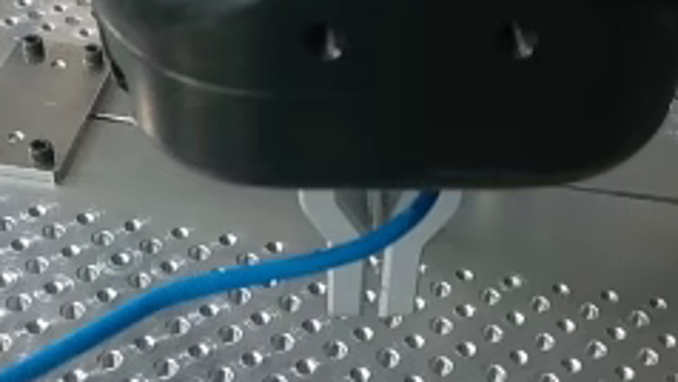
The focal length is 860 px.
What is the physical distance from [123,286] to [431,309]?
0.121 metres

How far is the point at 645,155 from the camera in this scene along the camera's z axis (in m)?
0.438

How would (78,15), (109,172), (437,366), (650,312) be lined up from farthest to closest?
(78,15)
(109,172)
(650,312)
(437,366)

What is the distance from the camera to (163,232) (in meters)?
0.357

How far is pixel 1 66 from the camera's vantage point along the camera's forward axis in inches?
16.94

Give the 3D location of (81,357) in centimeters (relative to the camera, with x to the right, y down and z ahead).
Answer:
(-9.2, 5.9, 30.3)

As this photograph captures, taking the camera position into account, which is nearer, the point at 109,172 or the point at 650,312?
the point at 650,312

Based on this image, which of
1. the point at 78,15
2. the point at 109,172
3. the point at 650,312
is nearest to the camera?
the point at 650,312

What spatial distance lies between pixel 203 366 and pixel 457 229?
133 mm

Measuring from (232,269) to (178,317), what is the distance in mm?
28

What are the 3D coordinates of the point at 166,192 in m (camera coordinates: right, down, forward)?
(-0.075, 0.001, 0.376)

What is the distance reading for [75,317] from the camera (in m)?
0.317

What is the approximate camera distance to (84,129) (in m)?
0.402

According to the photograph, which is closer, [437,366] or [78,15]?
[437,366]

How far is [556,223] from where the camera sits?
0.392m

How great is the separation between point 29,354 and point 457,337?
0.159m

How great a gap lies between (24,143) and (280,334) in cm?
15.0

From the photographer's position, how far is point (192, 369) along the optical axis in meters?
0.306

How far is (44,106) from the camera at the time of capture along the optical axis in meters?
0.404

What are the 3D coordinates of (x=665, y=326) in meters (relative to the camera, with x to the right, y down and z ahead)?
(0.131, 0.055, 0.351)

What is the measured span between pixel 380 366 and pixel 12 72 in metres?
0.235

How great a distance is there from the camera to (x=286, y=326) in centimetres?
32.6

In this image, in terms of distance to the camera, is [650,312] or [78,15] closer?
[650,312]
